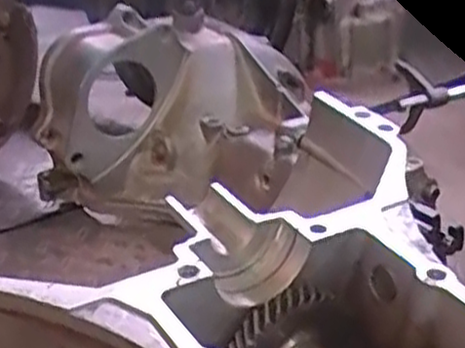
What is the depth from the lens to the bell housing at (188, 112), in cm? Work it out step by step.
Opposite edges: (37, 118), (308, 116)
Physical size parallel to the image plane ≈ 24.0 cm
Size in pixels = √((308 − 37)² + (118 − 116)²) = 271 px
Focal length ≈ 750 px
Depth = focal length × physical size / size in pixels = 750 × 24.0 / 271 = 66.4 cm
